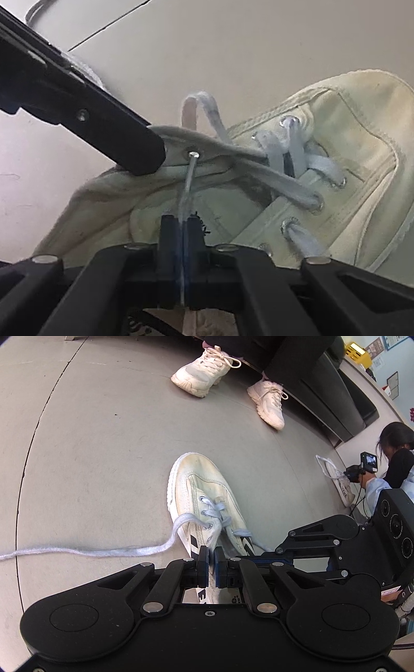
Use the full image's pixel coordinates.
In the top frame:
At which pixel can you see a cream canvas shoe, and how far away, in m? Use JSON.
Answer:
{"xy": [356, 149], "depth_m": 0.204}

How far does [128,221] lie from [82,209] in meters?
0.019

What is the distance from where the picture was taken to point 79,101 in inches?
5.57

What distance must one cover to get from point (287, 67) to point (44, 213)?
18.9 cm

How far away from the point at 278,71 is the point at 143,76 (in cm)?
9.8

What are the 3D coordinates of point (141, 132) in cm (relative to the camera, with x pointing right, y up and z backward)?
(-2.5, 1.4, -16.1)

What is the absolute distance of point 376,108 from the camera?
215 mm

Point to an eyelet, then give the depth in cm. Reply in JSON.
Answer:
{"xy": [192, 155], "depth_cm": 17.2}

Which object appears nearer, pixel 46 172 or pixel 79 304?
pixel 79 304

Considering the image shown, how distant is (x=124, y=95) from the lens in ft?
0.949

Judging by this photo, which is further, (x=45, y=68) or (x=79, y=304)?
(x=45, y=68)

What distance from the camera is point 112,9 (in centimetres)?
35.9

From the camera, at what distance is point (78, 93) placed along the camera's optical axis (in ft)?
0.464

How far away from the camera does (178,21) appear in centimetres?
33.2

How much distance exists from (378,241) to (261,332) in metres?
0.133

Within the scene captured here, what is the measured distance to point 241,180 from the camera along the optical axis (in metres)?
0.182

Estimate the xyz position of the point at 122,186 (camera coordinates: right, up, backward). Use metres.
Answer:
(-0.033, -0.007, -0.162)

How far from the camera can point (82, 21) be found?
35.6 centimetres

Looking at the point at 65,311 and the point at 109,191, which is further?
the point at 109,191
